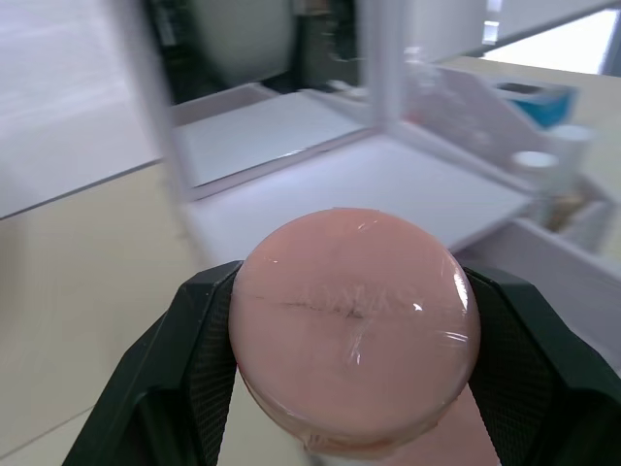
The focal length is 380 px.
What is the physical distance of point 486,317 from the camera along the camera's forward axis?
79 millimetres

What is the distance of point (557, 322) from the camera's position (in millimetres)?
66

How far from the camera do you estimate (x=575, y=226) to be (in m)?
0.268

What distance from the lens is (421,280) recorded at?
82 mm

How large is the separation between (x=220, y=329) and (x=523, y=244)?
16.9 centimetres

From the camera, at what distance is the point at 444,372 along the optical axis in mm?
72

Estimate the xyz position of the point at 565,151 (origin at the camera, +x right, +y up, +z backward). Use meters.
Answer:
(0.179, 0.054, -0.263)

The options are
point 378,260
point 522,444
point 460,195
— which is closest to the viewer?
point 522,444

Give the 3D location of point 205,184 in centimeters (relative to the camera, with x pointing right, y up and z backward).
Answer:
(-6.4, 2.8, -23.8)

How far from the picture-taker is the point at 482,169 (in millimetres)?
217

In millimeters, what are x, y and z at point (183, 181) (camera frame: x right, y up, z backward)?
(-77, 30, -236)

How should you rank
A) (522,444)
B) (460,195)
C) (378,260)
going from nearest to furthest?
(522,444) < (378,260) < (460,195)

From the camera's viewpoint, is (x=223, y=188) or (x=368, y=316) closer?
(x=368, y=316)

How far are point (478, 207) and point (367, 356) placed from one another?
149 millimetres

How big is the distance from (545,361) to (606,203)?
0.296m

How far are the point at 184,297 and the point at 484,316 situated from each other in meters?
0.062

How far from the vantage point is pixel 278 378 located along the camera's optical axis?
7.3 cm

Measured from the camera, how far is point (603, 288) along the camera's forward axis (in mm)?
158

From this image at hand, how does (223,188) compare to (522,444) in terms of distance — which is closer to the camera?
(522,444)

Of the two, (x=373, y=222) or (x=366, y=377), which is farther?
(x=373, y=222)

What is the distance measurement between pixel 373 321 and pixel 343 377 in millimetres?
12

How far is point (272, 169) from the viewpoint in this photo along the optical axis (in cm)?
25.3
